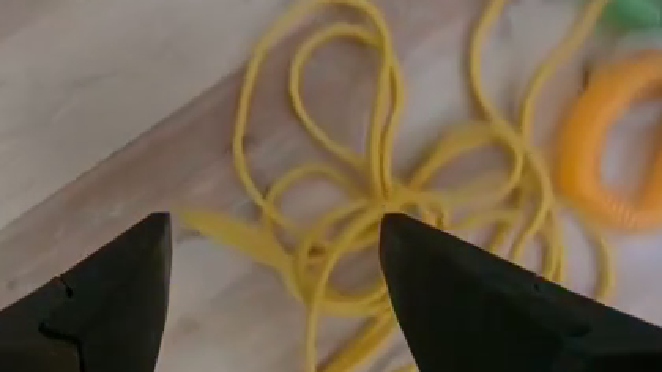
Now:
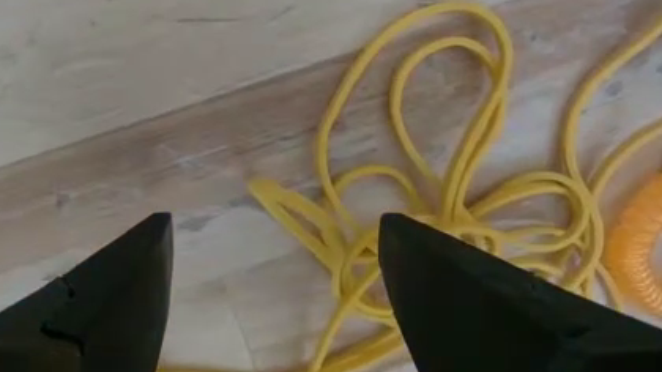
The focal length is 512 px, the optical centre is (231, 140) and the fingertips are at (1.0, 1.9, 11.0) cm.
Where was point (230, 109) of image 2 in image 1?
[143, 153]
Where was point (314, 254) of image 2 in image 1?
[270, 267]
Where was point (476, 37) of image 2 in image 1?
[350, 21]
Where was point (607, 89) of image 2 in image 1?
[499, 31]
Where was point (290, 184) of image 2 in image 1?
[224, 207]
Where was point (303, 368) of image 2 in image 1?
out of view
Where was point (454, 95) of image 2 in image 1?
[350, 80]
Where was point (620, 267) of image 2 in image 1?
[578, 192]
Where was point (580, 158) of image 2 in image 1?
[497, 101]
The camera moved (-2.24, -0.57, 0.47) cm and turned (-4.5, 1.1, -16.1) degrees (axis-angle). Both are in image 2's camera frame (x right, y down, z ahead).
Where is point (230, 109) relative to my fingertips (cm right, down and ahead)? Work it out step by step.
In image 1: (143, 153)
Lens distortion: small
Corrected for the turn = (143, 153) rotated by (4.5, -1.1, 16.1) degrees = (138, 87)
Shift in x = 138 - 230 = -92 px
Pixels from centre = 138 - 231 = -93 px
Depth = (focal length * move right - pixels from centre * move ahead) / shift = (512 * (-2.24) - (-93) * 0.47) / (-92) = (-1146.88 - (-43.71)) / (-92) = -1103.17 / (-92) = 12.0 cm
Right of the camera = (x - centre x) * depth / focal length = (230 - 231) * 12.0 / 512 = 0.0 cm
Down from the camera = (y - centre y) * depth / focal length = (109 - 140) * 12.0 / 512 = -0.7 cm
From the fingertips = (right, down, depth) - fingertips = (0.0, -0.7, 12.0) - (1.0, 1.9, 11.0) = (-1.0, -2.6, 1.0) cm
Would closing now pinch that exact spot? no
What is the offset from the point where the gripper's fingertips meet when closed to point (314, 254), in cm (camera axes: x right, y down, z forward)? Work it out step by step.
In image 1: (270, 267)
Lens distortion: small
Corrected for the turn = (270, 267) rotated by (4.5, -1.1, 16.1) degrees = (229, 230)
Shift in x = 229 - 314 = -85 px
Pixels from centre = 229 - 231 = -2 px
Depth = (focal length * move right - pixels from centre * move ahead) / shift = (512 * (-2.24) - (-2) * 0.47) / (-85) = (-1146.88 - (-0.94)) / (-85) = -1145.94 / (-85) = 13.5 cm
Right of the camera = (x - centre x) * depth / focal length = (314 - 231) * 13.5 / 512 = 2.2 cm
Down from the camera = (y - centre y) * depth / focal length = (254 - 140) * 13.5 / 512 = 3.0 cm
From the fingertips = (right, down, depth) - fingertips = (2.2, 3.0, 13.5) - (1.0, 1.9, 11.0) = (1.2, 1.1, 2.5) cm
Would closing now pinch that exact spot? no
